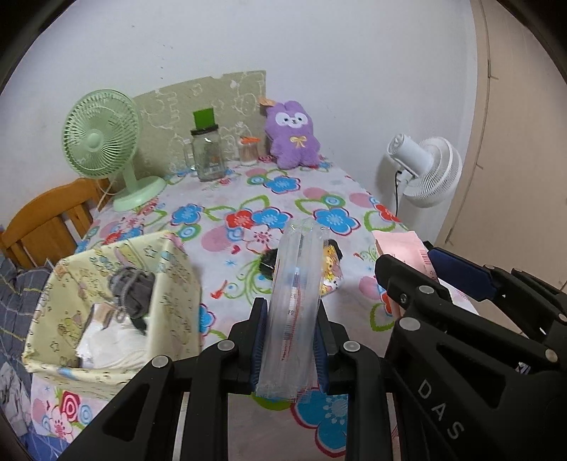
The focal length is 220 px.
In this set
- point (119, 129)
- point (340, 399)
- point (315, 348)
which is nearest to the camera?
point (315, 348)

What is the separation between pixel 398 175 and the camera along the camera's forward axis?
0.652 m

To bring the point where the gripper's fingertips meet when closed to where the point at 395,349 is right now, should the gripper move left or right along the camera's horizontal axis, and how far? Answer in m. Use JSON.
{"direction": "right", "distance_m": 0.036}

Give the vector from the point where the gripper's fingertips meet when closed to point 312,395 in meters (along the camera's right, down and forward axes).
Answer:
(0.025, 0.101, 0.036)

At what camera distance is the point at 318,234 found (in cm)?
13.1

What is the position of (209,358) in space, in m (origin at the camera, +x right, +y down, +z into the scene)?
(-0.028, 0.040, 0.069)

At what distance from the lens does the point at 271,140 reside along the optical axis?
0.552 meters

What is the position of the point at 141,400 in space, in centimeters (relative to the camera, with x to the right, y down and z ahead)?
(-4.8, 5.1, 4.7)

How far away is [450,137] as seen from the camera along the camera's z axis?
2.468 ft

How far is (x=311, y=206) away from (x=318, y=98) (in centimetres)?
42.9

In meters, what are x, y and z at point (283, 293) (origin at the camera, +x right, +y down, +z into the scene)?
(-0.001, 0.023, 0.111)

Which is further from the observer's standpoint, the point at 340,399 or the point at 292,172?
the point at 292,172

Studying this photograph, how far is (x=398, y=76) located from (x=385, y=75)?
0.064 meters

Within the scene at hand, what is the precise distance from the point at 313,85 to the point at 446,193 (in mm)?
544

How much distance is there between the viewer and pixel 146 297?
0.594 feet

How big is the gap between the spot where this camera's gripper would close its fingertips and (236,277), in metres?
0.162

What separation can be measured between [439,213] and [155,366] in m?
1.458

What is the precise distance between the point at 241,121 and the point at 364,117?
1.396 ft

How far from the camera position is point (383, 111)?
62.9 cm

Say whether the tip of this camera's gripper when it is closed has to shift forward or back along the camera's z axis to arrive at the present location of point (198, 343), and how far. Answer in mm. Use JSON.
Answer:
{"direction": "forward", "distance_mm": 67}

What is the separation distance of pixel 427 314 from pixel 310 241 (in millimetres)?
79

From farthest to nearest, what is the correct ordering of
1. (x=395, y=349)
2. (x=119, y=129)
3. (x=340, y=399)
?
(x=119, y=129)
(x=340, y=399)
(x=395, y=349)

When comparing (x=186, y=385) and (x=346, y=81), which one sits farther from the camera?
(x=346, y=81)

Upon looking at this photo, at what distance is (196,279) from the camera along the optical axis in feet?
0.830

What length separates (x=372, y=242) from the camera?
321 millimetres

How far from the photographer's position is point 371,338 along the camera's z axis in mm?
207

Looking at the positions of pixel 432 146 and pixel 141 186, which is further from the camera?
pixel 432 146
